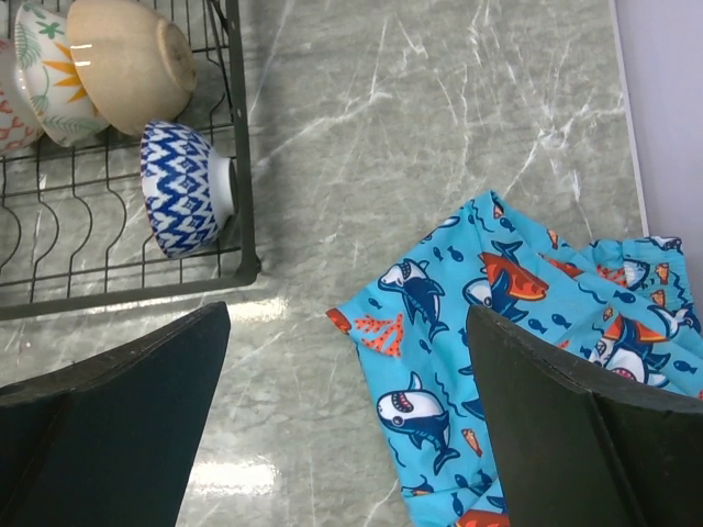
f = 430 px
Sideways distance, fingertips to the blue zigzag bowl seen at (181, 187)?
I'd say 12.7 centimeters left.
How far does the hand need to go straight ahead to be even with the beige bowl seen at (132, 55)?
About 26.7 centimeters.
Along the direction of approach, how far does the blue zigzag bowl seen at (181, 187) lie ahead of the tips?
About 16.3 centimeters along the axis.
hmm, the beige bowl seen at (132, 55)... left of my hand or right?
I'm going with left.
